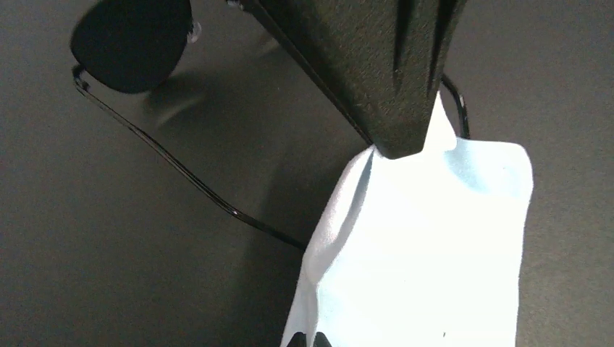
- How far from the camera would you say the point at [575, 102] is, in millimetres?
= 162
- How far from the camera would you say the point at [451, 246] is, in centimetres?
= 12.5
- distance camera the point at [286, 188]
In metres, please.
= 0.159
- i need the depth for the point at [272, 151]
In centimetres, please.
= 16.6
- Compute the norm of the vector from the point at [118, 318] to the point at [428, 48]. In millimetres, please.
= 167
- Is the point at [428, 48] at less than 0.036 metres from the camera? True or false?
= false
